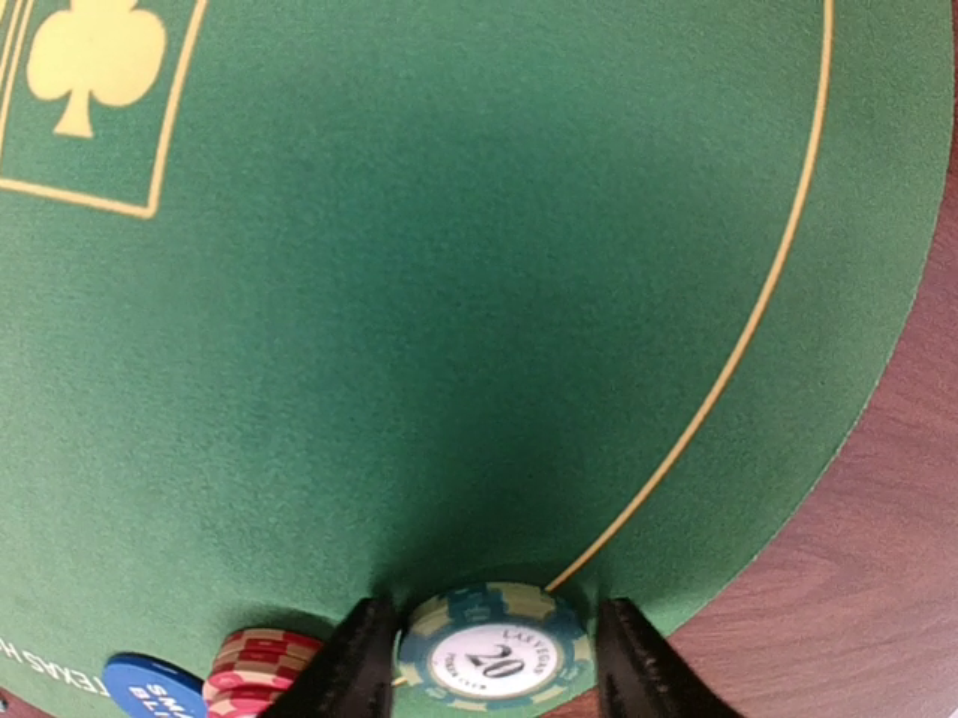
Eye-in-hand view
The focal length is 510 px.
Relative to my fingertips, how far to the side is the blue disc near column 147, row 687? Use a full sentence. Seen from the wrist camera, the blue disc near column 147, row 687 is offset from the fingertips by 3.8 in left.
